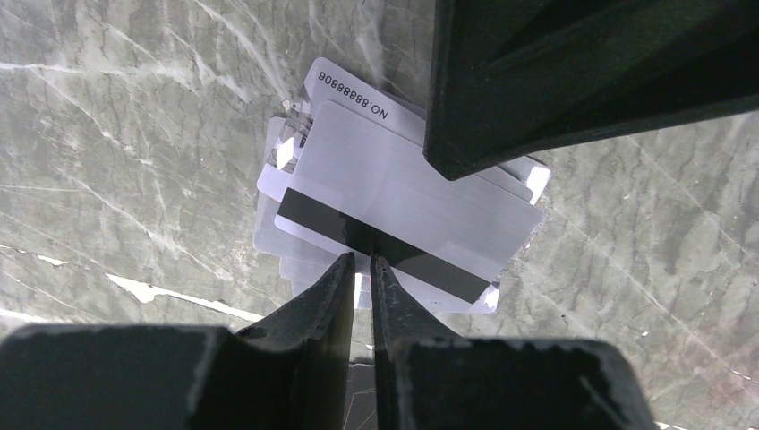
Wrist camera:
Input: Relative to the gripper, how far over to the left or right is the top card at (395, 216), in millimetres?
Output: 12 mm to the right
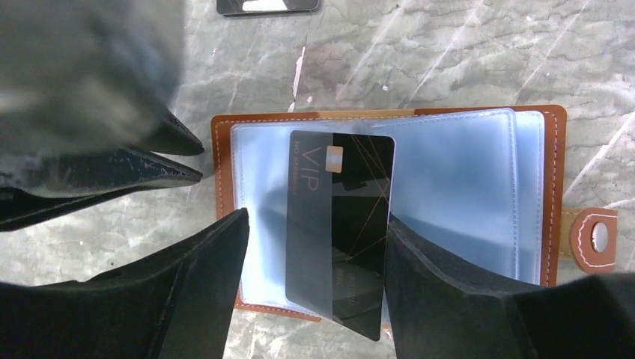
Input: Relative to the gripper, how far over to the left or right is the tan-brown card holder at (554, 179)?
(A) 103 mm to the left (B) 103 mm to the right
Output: B
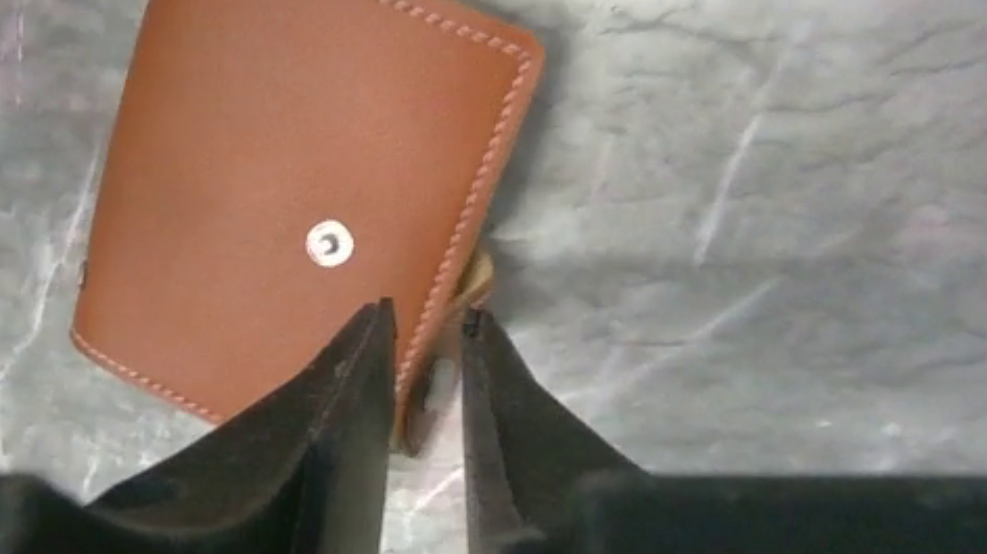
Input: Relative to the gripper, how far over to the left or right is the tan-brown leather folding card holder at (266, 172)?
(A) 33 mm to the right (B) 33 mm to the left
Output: B
